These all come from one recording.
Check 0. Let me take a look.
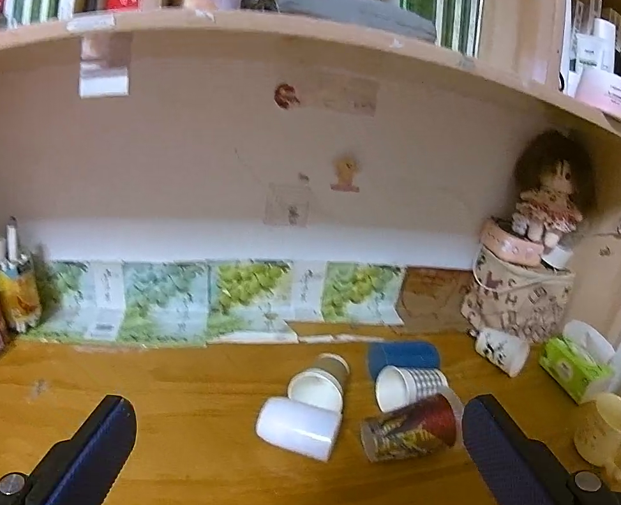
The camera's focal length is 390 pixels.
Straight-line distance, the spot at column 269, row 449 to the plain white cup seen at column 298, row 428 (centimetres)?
5.8 cm
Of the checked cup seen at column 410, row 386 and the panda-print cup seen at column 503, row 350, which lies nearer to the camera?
the checked cup
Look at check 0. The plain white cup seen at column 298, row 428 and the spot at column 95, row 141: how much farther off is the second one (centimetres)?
12.9 cm
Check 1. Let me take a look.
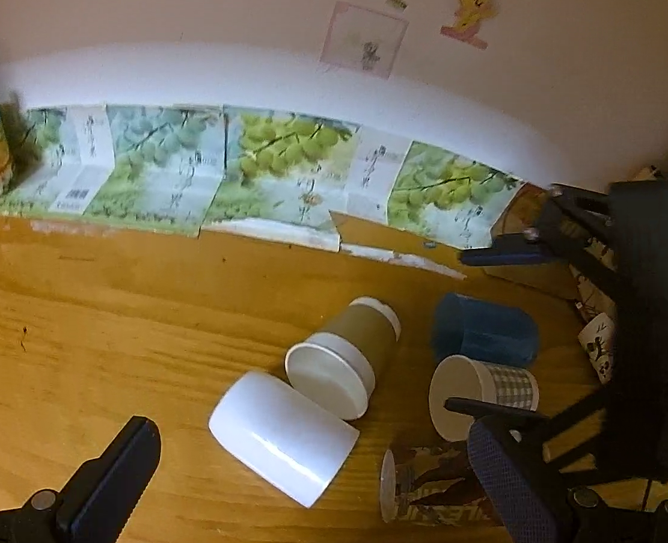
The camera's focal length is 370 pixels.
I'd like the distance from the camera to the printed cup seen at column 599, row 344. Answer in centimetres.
36.3 cm
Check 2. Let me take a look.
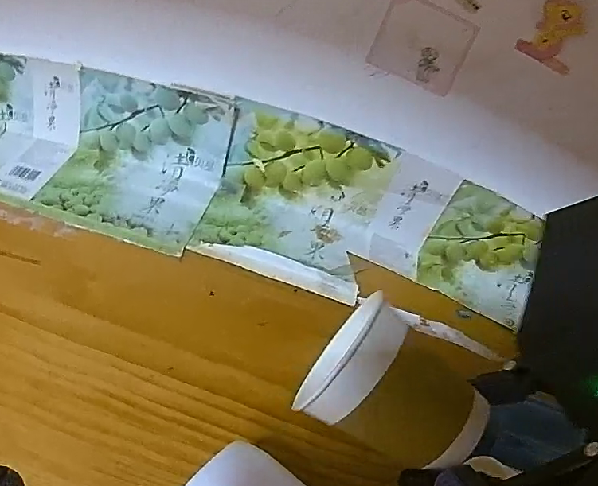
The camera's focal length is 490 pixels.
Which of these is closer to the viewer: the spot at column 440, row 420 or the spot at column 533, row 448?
the spot at column 440, row 420
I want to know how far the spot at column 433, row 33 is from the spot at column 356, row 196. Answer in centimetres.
17.3 cm
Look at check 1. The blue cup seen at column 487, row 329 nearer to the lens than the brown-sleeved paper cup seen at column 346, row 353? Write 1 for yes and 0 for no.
0
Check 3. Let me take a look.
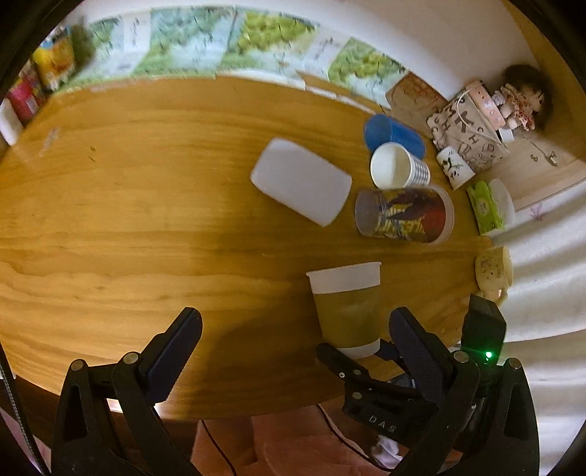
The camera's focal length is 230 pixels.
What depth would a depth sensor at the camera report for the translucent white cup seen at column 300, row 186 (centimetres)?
20.4 cm
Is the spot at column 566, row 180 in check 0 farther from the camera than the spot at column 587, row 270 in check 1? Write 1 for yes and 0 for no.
1
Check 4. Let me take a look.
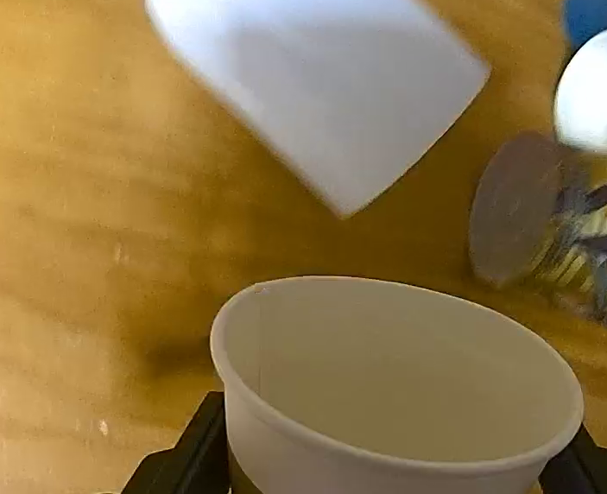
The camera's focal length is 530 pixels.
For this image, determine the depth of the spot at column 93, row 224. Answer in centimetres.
14.7 cm
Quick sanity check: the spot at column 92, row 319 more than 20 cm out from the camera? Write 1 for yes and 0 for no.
0
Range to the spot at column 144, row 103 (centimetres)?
15.9 cm
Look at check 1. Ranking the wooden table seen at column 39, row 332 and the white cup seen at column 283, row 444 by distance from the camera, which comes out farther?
the wooden table
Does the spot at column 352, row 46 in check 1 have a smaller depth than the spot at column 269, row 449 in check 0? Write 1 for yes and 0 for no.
1
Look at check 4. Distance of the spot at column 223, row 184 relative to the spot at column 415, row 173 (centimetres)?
7.2 cm
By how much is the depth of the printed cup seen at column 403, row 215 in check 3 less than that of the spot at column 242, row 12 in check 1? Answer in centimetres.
6.5 cm
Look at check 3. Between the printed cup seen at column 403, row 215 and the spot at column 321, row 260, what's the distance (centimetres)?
10.5 cm
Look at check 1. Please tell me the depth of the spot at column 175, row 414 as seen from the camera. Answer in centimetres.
25.4 cm
